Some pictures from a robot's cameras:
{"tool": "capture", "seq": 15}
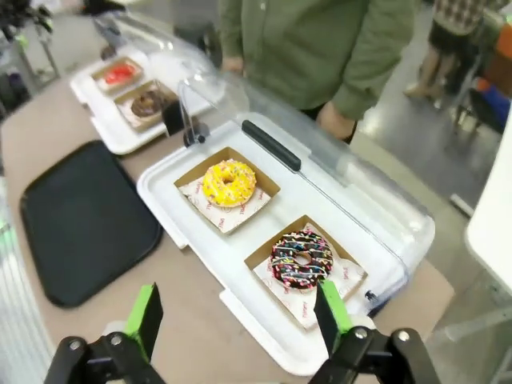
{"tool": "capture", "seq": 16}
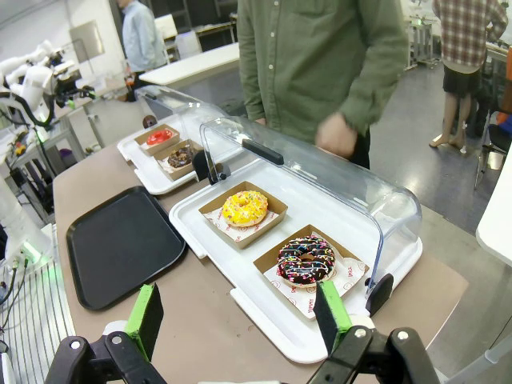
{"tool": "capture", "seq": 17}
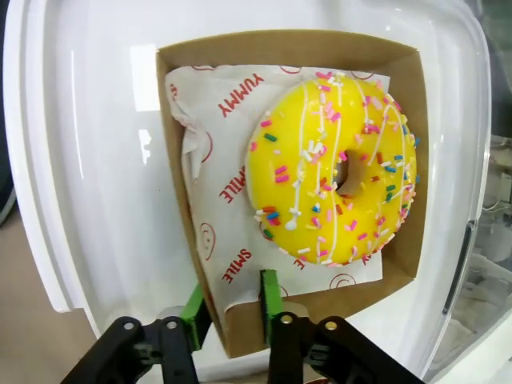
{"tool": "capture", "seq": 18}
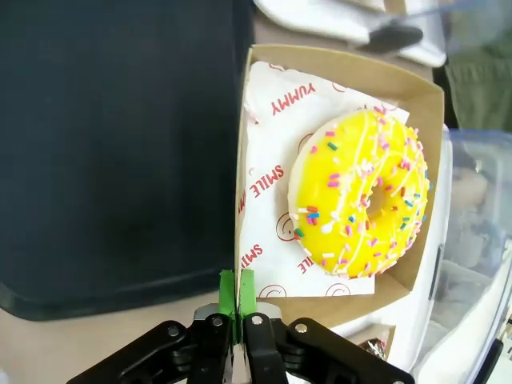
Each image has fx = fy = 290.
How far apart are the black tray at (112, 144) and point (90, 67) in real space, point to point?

2.5 inches.

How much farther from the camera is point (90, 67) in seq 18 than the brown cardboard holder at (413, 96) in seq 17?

1.8 inches.

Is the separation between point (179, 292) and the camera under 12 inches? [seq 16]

No.

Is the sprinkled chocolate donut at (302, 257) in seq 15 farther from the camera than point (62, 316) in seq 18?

Yes.

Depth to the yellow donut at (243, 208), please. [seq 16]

22.4 inches.

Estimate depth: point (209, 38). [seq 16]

176.0 inches.

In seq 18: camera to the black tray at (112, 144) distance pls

7.8 inches.

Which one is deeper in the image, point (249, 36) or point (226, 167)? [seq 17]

Point (226, 167).

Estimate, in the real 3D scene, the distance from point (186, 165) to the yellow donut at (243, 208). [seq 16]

11.4 inches.

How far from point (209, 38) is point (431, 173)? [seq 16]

167.9 inches.

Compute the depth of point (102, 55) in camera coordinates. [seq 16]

162.1 inches.

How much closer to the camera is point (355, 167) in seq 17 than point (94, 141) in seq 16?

125.8 inches.

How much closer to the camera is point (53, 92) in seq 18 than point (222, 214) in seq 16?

16.3 inches.

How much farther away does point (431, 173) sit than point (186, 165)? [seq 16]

39.0 inches.

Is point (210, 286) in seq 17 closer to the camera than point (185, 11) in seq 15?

Yes.

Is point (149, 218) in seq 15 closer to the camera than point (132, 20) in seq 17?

No.

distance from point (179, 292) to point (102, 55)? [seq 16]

203.3 inches.

